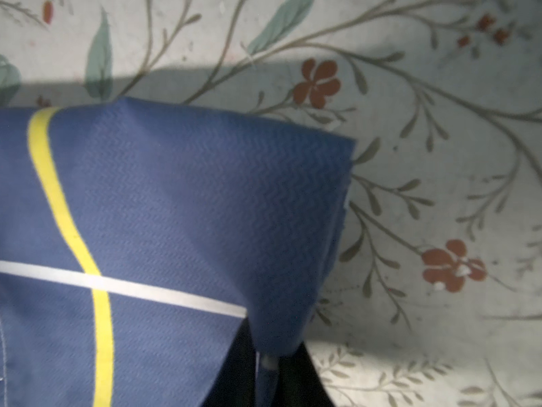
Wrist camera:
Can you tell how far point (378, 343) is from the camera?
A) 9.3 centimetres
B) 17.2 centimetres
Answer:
A) 9.3 centimetres
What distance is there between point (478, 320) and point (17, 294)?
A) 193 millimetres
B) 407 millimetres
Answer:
A) 193 millimetres
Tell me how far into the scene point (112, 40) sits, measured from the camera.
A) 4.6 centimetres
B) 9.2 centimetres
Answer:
B) 9.2 centimetres
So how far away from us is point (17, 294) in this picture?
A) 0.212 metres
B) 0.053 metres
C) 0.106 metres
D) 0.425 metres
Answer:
C) 0.106 metres
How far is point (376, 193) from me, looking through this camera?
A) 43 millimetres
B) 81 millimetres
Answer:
B) 81 millimetres
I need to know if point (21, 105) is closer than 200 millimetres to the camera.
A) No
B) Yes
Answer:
B) Yes
